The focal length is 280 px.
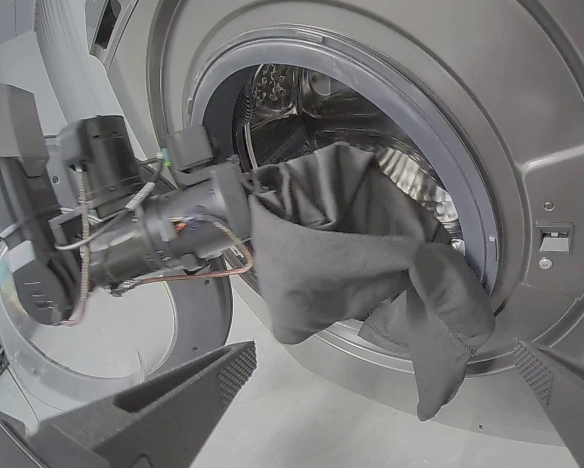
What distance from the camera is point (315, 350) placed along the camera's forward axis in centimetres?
50.3

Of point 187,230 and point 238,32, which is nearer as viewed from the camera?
point 238,32

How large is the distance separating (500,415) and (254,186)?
423 mm

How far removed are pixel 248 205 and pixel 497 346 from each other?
0.795 feet

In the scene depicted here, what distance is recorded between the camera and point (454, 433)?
40.1 centimetres

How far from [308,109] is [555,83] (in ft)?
1.718

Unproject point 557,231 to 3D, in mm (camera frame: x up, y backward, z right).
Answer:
(-2, -108, 141)

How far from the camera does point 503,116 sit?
9.7 centimetres

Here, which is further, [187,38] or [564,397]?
[187,38]

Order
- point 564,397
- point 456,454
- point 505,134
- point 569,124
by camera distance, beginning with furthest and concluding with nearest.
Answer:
1. point 456,454
2. point 505,134
3. point 569,124
4. point 564,397

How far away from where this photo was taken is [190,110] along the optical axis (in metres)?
0.262

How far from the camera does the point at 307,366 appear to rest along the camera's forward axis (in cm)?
65.8

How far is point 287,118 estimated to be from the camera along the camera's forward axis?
53.4 cm

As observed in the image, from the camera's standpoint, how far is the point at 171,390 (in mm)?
73

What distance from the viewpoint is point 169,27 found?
0.214 meters

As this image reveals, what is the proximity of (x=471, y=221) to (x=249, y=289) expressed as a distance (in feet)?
1.279

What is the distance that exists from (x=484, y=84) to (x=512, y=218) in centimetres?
7.9

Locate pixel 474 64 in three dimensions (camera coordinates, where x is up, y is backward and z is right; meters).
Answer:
(0.075, -0.092, 0.077)

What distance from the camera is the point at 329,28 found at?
0.129 m

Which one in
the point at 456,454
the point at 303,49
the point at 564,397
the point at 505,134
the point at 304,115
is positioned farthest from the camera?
the point at 304,115

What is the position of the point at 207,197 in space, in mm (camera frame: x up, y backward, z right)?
(25, -207, -61)

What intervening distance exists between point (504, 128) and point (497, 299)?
0.132 meters

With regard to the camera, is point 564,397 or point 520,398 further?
point 520,398
